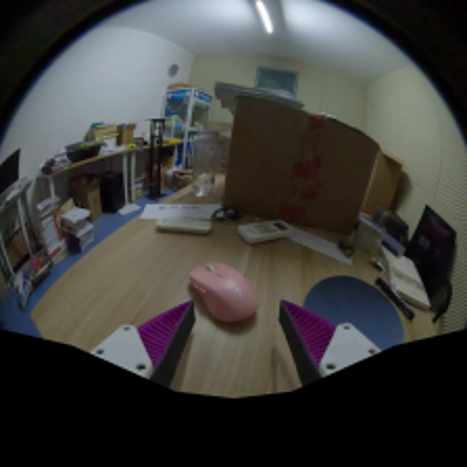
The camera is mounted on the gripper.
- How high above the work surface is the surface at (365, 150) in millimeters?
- 267 millimeters
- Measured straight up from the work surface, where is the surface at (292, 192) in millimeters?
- 90 millimeters
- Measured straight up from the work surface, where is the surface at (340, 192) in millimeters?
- 123 millimeters
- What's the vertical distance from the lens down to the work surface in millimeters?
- 199 millimeters
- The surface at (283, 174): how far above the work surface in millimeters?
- 132 millimeters
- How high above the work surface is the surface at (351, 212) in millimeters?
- 75 millimeters
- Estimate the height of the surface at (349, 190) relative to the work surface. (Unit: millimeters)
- 136 millimeters
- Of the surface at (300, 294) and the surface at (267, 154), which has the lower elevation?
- The surface at (300, 294)
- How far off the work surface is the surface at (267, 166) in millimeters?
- 141 millimeters
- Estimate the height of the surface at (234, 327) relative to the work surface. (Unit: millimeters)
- 0 millimeters
